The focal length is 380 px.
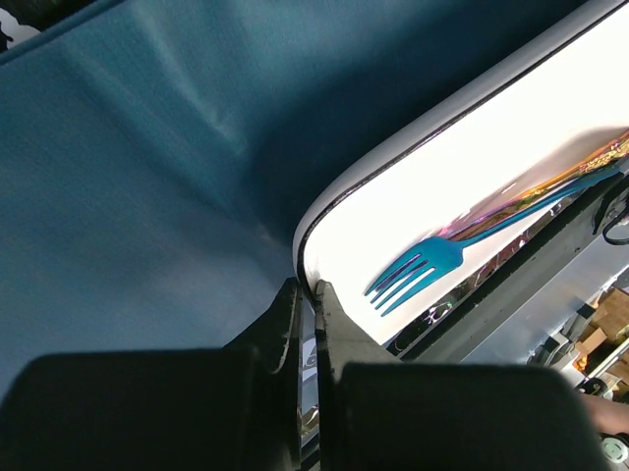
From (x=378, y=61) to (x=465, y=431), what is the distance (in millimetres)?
141

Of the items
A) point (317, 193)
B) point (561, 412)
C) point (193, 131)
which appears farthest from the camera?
point (317, 193)

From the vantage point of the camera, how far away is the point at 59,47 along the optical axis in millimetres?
90

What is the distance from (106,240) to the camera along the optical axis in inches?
4.94

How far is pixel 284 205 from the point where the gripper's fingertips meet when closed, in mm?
37

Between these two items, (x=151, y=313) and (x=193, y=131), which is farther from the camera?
(x=151, y=313)

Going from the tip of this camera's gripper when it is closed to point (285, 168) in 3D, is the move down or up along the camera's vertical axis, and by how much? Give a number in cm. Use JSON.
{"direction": "up", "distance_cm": 4.7}

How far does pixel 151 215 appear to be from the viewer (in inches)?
5.08

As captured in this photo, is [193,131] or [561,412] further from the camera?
[193,131]

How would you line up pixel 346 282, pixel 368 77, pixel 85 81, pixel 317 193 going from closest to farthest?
pixel 85 81
pixel 368 77
pixel 317 193
pixel 346 282

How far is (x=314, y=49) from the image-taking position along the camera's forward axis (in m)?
0.126

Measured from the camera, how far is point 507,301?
44.9cm

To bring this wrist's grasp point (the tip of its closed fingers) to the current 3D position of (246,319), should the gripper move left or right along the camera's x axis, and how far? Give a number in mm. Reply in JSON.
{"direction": "left", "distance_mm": 33}

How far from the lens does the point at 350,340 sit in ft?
0.286

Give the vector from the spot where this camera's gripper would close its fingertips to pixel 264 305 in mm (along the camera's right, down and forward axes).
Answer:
(-24, 14, 44)

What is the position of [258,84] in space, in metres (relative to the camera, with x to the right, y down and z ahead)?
(-0.018, -0.050, 0.122)

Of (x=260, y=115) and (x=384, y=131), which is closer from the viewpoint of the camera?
(x=260, y=115)

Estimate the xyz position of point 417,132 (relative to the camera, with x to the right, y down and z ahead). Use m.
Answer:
(0.039, -0.041, 0.146)

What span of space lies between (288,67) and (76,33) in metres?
0.060

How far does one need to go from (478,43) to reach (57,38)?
0.160 m

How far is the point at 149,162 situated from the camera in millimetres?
118

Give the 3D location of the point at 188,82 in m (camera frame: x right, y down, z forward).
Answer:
(-0.037, -0.045, 0.110)

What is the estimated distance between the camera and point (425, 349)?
1.264 ft

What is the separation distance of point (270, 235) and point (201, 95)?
0.068 meters

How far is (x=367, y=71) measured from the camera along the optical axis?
14.3 cm

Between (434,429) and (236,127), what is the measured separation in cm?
11.6
